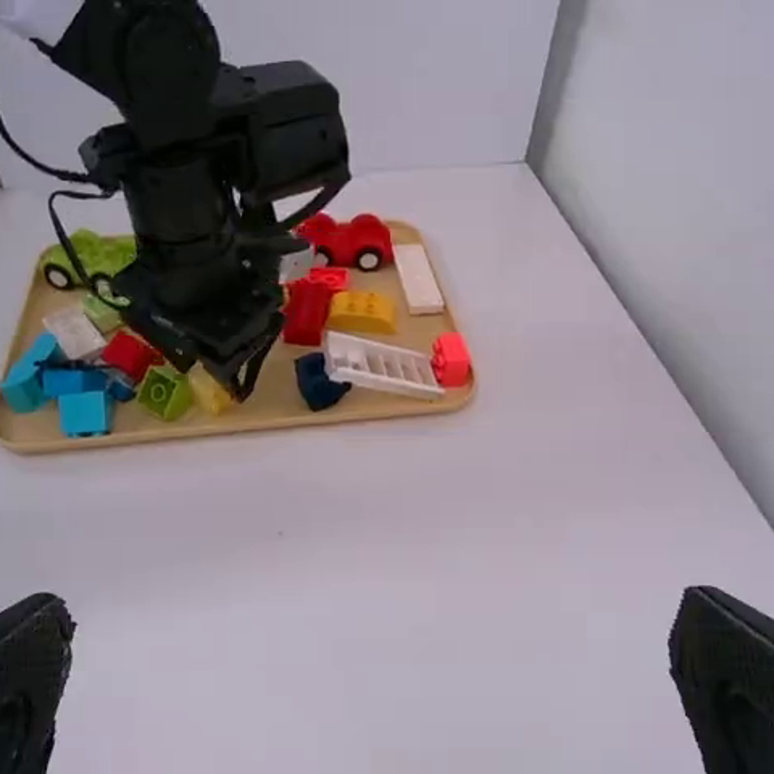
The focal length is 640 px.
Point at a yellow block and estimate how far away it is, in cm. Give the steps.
Pixel: (357, 310)
Endpoints: (332, 309), (394, 314)
Apparent size = sqrt((394 - 332)**2 + (314 - 309)**2) = 62 px
Actual size ~ 5.6 cm
Depth = focal length * actual size / apparent size = 640 * 5.6 / 62 = 57.8 cm
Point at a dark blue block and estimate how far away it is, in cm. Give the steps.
Pixel: (321, 394)
Endpoints: (296, 360), (335, 402)
Apparent size = sqrt((335 - 296)**2 + (402 - 360)**2) = 57 px
Actual size ~ 4.5 cm
Depth = focal length * actual size / apparent size = 640 * 4.5 / 57 = 50.5 cm
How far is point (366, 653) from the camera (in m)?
0.378
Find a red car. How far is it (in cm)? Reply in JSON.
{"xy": [360, 242], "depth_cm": 61.6}
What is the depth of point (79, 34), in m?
0.262
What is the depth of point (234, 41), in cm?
64.6
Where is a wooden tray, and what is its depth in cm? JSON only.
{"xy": [278, 407], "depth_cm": 50.5}
